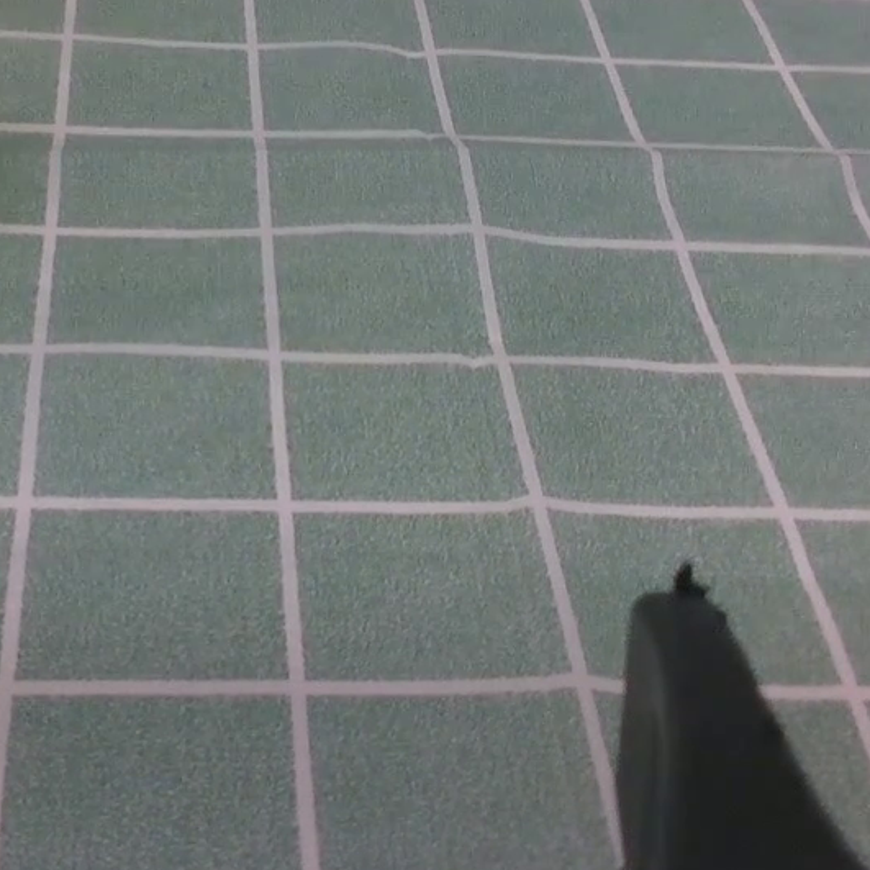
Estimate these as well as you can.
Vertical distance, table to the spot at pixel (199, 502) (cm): 0.0
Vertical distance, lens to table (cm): 20.8
